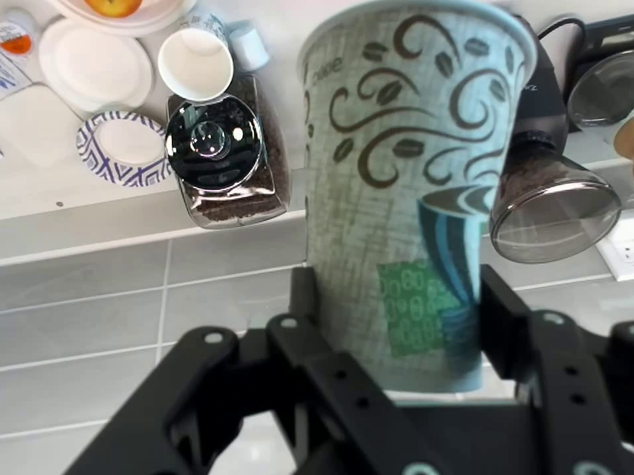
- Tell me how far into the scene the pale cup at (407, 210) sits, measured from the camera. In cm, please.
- 13.8 cm.
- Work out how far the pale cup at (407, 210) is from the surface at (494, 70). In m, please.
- 0.045 m.
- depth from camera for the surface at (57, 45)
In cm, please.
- 64.9 cm.
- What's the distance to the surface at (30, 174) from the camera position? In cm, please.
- 82.2 cm.
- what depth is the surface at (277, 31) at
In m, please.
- 0.681 m.
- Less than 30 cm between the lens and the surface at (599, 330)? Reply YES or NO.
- NO.
